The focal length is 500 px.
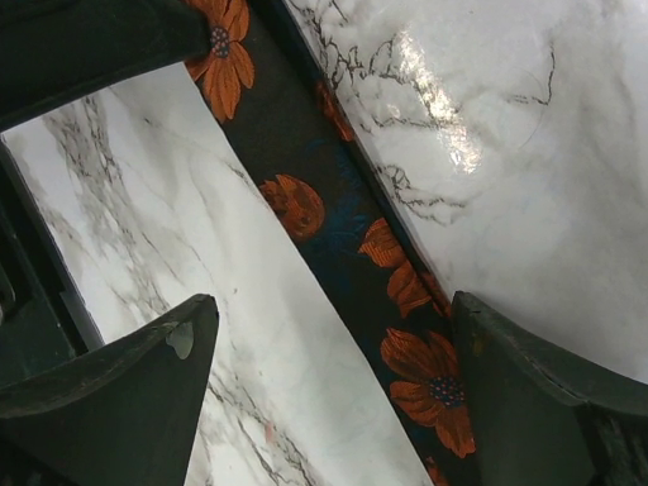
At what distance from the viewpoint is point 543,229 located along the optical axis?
13.1 cm

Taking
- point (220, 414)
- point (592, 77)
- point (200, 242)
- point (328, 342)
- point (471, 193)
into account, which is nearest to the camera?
point (592, 77)

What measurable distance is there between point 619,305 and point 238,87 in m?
0.128

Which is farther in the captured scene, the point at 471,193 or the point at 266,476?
the point at 266,476

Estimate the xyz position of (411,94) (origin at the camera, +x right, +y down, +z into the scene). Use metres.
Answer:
(0.026, -0.043, 0.142)

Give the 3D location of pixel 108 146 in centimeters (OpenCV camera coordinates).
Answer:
(-9.8, -4.4, 23.0)

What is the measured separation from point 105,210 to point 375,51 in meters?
0.160

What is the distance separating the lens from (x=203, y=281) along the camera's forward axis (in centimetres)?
21.6

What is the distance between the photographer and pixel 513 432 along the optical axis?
0.308 feet

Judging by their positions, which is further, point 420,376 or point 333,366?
point 333,366

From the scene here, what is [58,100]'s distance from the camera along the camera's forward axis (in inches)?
5.72

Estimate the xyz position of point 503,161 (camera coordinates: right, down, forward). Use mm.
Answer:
(49, -22, 133)

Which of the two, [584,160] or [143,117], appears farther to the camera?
[143,117]

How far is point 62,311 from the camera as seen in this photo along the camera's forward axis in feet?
0.992

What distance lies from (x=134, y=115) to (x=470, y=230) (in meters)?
0.150

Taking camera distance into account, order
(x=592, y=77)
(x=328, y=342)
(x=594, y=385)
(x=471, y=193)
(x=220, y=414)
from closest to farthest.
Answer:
(x=594, y=385)
(x=592, y=77)
(x=471, y=193)
(x=328, y=342)
(x=220, y=414)

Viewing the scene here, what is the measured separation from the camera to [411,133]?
14.6cm

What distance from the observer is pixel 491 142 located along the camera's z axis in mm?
133

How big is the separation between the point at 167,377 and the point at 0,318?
10.92 inches

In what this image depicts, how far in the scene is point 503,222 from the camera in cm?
13.7

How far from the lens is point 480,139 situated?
135mm

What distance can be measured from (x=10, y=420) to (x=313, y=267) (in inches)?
4.06

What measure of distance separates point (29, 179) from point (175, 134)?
0.125 metres
